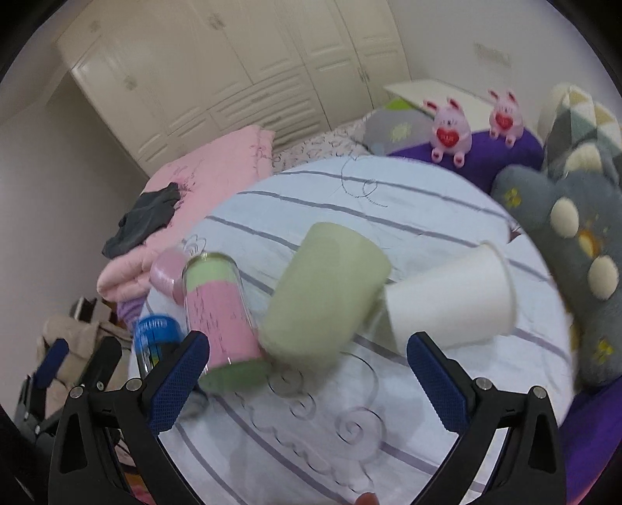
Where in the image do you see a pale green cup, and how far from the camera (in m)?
(327,295), 0.162 m

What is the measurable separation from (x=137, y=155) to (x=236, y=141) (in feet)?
3.870

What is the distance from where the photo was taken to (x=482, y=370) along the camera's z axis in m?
0.135

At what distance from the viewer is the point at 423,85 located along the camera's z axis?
103.1cm

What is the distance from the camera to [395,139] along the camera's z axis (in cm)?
85.4

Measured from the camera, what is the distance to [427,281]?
0.470 ft

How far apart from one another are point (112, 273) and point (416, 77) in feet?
7.533

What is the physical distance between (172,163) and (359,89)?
143.6cm

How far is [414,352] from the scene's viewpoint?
97mm

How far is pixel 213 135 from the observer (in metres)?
1.576

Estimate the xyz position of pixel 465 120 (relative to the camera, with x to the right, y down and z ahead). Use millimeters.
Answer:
(365, -336, 383)

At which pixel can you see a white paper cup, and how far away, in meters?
(447, 299), 0.134 meters

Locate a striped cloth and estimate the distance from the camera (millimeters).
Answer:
[407, 210], 248 millimeters

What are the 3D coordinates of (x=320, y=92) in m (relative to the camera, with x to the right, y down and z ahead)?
(0.101, -1.286, 1.435)

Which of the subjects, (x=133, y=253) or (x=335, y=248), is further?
(x=133, y=253)

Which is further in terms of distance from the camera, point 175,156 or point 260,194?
point 175,156

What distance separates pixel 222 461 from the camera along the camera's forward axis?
16.0 cm

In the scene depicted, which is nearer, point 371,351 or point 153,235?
point 371,351

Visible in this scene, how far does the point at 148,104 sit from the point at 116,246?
4.149ft

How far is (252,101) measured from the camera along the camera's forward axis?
1424 millimetres
